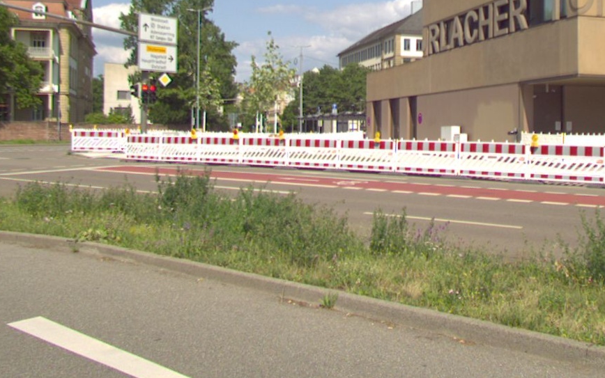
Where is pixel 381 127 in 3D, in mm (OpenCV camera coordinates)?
(4526, -3420, 39104)

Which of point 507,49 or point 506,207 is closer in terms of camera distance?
point 506,207

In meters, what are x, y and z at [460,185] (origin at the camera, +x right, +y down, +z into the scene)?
(4.08, -0.07, 17.63)

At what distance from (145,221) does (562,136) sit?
18.9 metres

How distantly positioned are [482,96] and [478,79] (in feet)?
2.48

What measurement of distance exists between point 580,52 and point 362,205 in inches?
439

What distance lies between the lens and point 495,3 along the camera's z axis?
25534mm

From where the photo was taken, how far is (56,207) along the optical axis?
10100mm

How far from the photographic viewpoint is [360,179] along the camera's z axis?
19.6 metres

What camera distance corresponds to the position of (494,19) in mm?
25473

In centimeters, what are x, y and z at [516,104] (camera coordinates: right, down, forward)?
(767, -293, 2418)

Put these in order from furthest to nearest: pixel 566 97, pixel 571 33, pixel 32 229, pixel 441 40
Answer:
pixel 441 40 > pixel 566 97 > pixel 571 33 > pixel 32 229

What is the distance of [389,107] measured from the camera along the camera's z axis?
3797 cm

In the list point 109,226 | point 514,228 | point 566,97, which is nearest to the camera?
point 109,226

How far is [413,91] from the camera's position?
112 feet

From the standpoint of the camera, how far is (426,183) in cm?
1827

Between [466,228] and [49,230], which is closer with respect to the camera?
[49,230]

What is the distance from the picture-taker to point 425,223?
10.9 metres

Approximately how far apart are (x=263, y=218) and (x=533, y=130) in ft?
59.6

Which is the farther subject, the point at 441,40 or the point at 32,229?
the point at 441,40

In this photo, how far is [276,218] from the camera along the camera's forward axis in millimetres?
8625

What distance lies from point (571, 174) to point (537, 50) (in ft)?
15.8

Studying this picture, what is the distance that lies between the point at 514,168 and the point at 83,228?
1709cm
